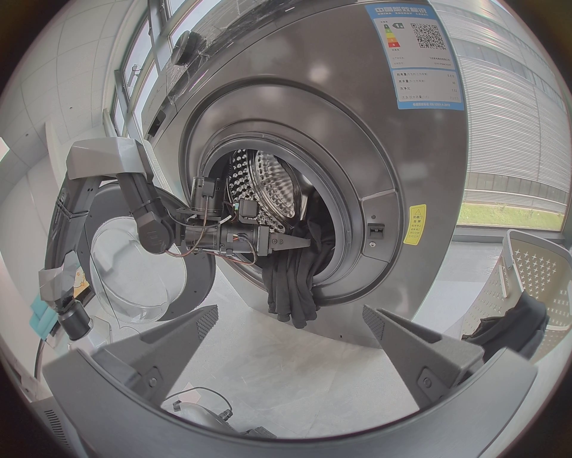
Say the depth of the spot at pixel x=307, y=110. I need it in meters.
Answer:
0.136
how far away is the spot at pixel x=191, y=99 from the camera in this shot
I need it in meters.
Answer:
0.175
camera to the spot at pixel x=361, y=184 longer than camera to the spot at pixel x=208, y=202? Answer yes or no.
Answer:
No
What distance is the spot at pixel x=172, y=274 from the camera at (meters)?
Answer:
0.330
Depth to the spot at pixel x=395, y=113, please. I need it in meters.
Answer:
0.100
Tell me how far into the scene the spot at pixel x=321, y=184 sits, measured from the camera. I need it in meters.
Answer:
0.181
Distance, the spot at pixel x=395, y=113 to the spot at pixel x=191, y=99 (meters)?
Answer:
0.276
